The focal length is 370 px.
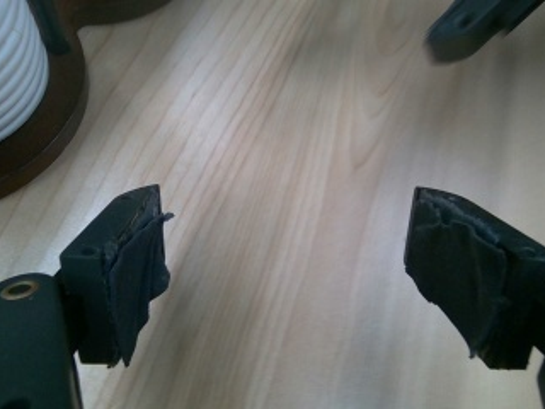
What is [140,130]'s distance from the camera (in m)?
0.152

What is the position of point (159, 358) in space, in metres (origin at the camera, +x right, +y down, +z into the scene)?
(-0.039, 0.052, 0.123)

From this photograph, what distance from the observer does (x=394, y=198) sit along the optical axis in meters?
0.175

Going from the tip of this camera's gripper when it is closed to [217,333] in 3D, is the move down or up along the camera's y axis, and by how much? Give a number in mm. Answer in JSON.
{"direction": "down", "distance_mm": 44}

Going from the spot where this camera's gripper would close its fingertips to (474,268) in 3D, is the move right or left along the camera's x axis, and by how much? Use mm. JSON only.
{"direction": "right", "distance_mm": 38}

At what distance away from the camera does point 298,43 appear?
196mm

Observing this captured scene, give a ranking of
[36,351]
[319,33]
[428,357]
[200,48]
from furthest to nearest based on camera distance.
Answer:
[319,33], [200,48], [428,357], [36,351]

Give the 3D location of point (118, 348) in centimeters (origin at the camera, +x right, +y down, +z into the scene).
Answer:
(-3.0, 2.8, 7.0)

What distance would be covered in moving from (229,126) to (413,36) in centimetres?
13.5

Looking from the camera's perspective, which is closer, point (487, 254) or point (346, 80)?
point (487, 254)

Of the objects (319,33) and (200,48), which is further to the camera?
(319,33)

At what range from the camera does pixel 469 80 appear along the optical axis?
0.222 meters

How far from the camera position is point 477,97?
0.218 metres

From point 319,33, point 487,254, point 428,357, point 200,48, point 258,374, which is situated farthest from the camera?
point 319,33

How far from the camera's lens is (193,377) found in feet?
0.407

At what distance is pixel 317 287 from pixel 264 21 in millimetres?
140

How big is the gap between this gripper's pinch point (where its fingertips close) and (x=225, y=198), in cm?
4.6

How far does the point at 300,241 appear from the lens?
0.505 ft

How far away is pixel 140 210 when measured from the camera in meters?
0.084

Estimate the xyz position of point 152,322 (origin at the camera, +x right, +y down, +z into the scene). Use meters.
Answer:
(-0.042, 0.041, 0.127)

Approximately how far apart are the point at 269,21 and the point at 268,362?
0.547 ft

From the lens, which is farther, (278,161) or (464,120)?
(464,120)

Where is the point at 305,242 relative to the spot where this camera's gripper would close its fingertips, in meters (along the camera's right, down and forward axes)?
(0.011, 0.014, 0.042)

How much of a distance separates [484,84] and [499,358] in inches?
7.78

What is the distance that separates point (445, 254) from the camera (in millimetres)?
84

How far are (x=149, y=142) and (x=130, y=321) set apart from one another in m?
0.094

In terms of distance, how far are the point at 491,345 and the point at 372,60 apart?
0.559ft
